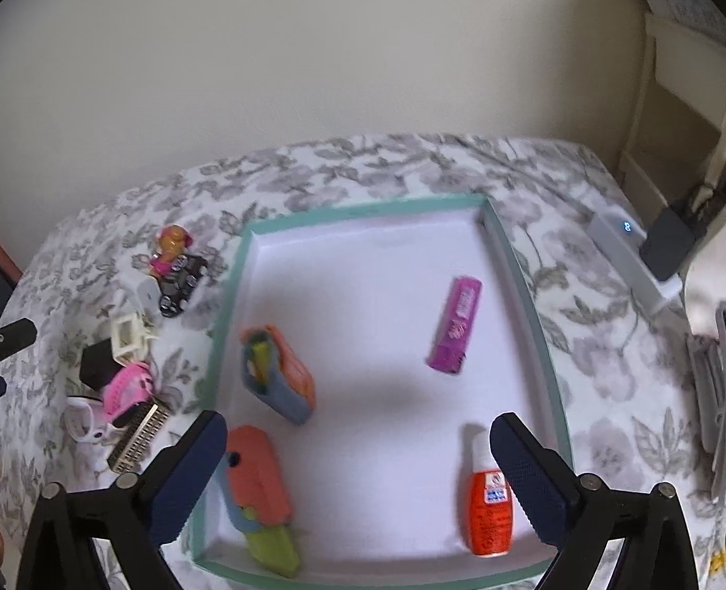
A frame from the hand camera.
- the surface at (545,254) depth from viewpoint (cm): 26.1
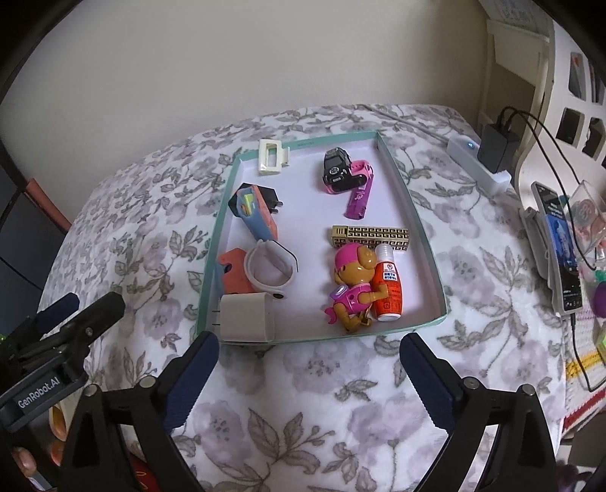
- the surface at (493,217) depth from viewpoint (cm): 23.0
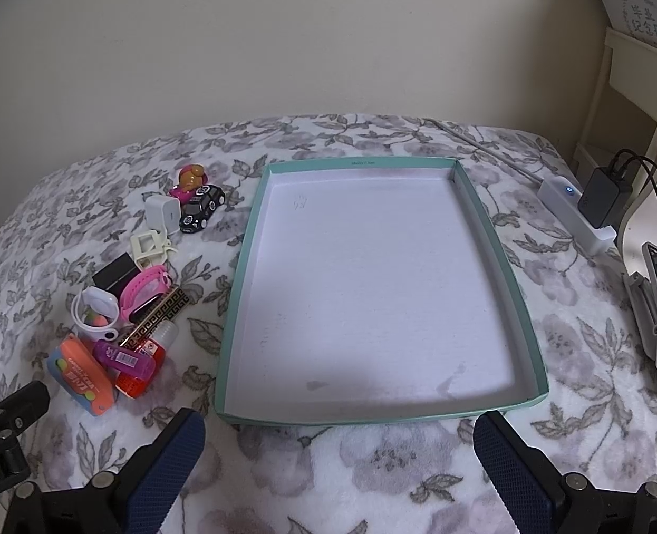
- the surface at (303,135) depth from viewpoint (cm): 48.6
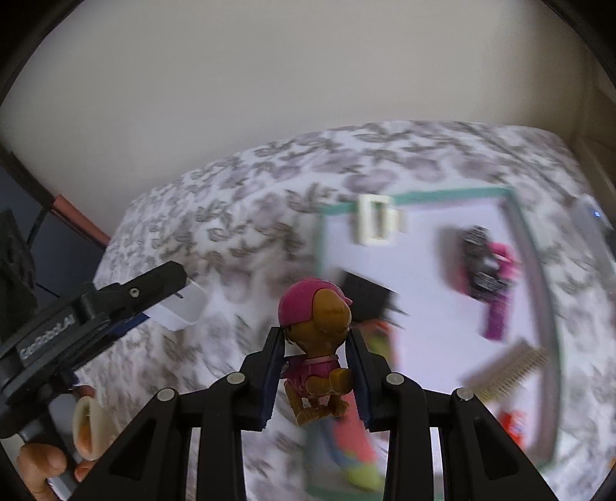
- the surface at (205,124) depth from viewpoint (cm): 42.3
